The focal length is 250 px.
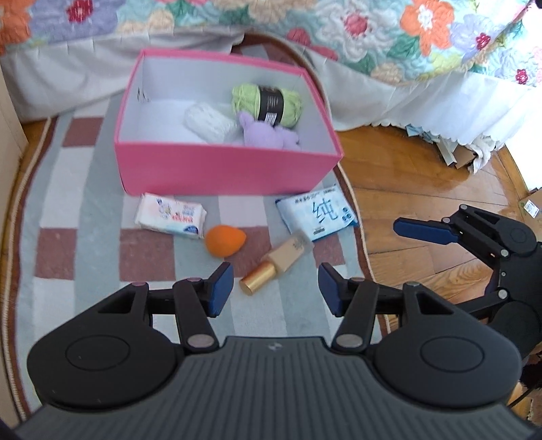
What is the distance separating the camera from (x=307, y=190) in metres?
0.395

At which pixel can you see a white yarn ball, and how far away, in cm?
[207,124], 37.4 cm

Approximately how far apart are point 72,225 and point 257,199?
0.270m

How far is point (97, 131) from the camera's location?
1.060ft

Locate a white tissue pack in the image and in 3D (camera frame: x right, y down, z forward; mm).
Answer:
[171, 218], at (-124, 12, 292)

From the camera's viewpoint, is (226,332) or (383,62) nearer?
(226,332)

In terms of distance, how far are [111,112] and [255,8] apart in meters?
0.298

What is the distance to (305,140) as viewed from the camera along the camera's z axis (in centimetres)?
41.1

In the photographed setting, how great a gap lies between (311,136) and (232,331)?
1.013 ft

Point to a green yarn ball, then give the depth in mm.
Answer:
(268, 103), 388 mm

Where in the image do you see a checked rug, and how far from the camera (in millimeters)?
(81,217), 262 millimeters

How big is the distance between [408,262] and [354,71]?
386 millimetres

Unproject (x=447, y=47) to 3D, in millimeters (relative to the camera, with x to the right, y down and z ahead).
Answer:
(350, -325, 337)

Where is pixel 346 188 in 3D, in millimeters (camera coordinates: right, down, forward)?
(136, -40, 460)

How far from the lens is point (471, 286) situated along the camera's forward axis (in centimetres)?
50.2

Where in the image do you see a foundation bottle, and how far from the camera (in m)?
(278, 259), 0.309 m

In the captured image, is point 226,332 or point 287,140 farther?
point 287,140

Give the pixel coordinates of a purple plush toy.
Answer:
(266, 134)

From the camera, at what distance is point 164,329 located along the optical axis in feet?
0.811

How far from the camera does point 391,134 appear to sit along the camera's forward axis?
25.72 inches

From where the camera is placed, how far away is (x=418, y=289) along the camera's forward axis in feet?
0.272

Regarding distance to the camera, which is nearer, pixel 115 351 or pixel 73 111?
pixel 115 351

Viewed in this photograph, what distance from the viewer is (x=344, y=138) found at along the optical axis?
0.544 meters
